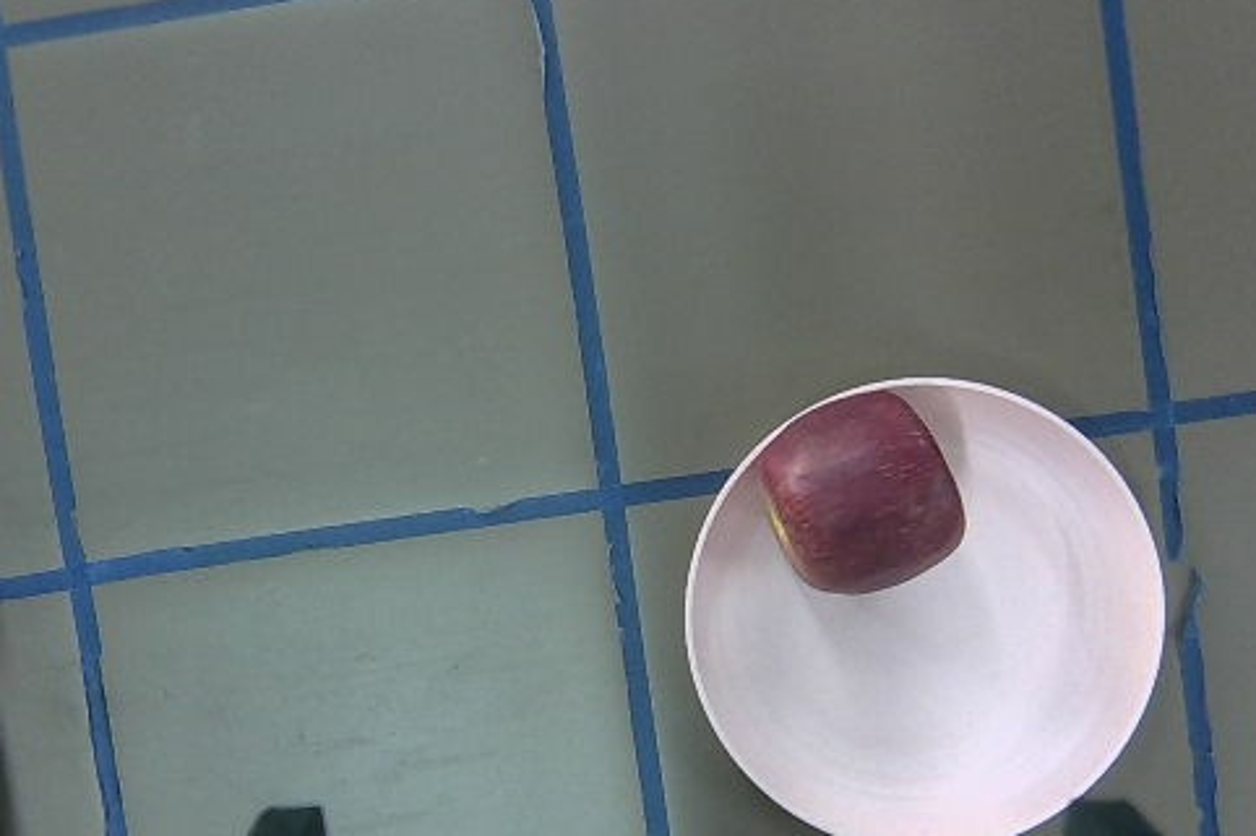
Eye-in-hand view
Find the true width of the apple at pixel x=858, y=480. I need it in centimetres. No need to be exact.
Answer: About 7 centimetres across.
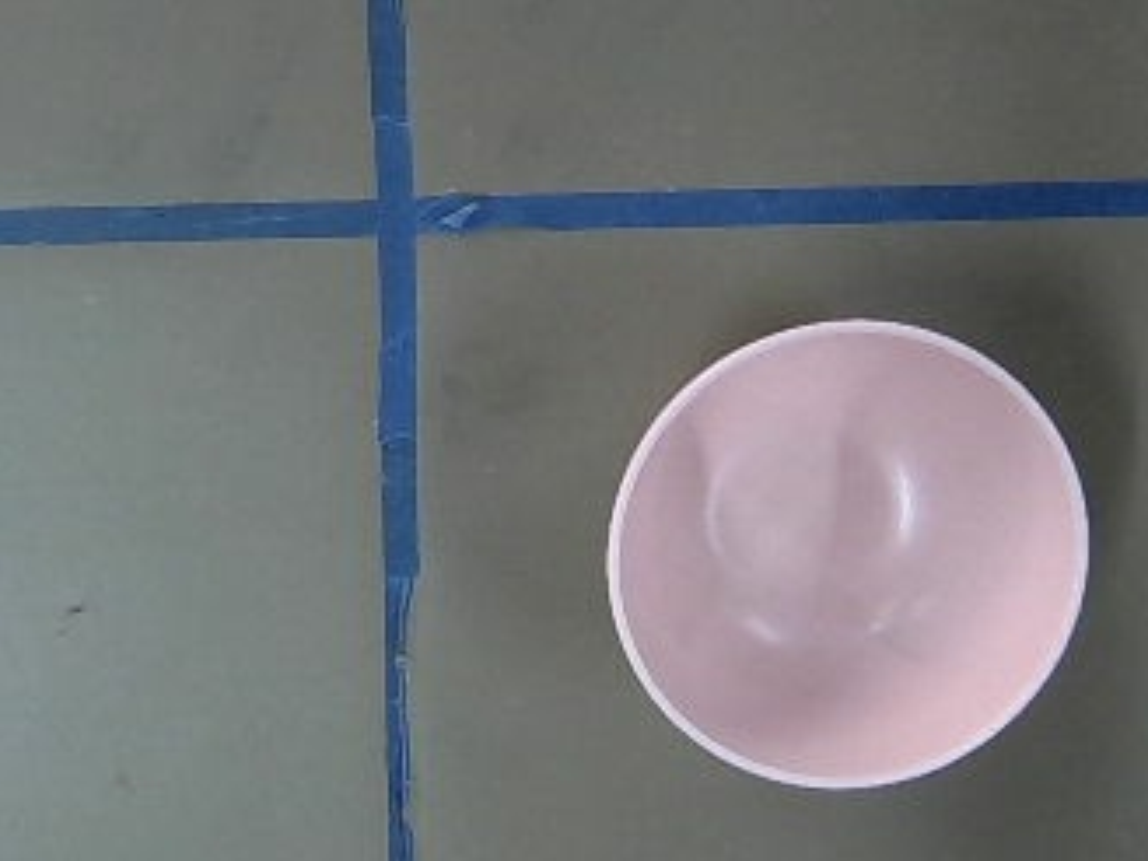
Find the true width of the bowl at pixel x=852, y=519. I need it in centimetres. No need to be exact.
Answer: About 12 centimetres across.
